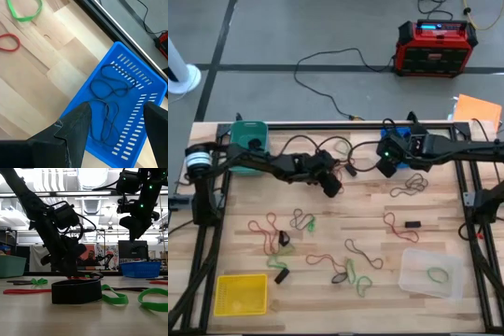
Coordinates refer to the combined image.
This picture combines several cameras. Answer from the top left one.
Question for the scene: gripper goes 7 cm ahead in its facing direction — is the blue basket at pixel 134,93 still beyond it? Format: JSON
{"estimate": true}
What's the lateral misalignment of the blue basket at pixel 134,93 relative to the jaws (cm)? Format: JSON Count left as positive.
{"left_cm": -4}
